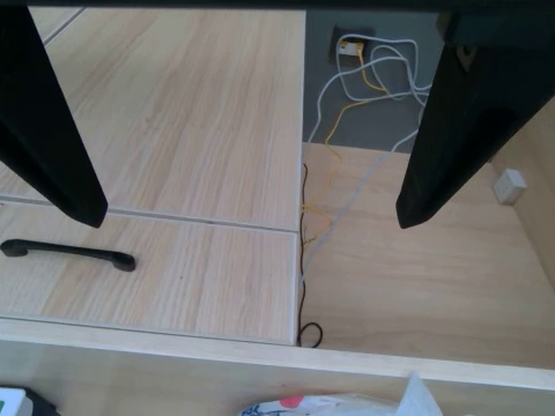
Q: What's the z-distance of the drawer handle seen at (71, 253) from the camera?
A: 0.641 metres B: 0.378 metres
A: B: 0.378 metres
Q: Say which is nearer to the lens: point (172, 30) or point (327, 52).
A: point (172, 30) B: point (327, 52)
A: A: point (172, 30)
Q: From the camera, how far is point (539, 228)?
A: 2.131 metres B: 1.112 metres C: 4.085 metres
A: B: 1.112 metres
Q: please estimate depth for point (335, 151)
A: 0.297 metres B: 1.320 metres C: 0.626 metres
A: B: 1.320 metres
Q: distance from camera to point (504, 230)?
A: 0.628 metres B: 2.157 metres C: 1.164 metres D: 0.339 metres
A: C: 1.164 metres
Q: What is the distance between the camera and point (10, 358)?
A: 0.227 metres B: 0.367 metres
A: B: 0.367 metres
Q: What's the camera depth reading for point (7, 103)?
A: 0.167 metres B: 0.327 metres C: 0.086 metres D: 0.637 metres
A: C: 0.086 metres
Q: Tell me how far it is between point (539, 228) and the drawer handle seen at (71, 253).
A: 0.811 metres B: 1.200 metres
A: B: 1.200 metres
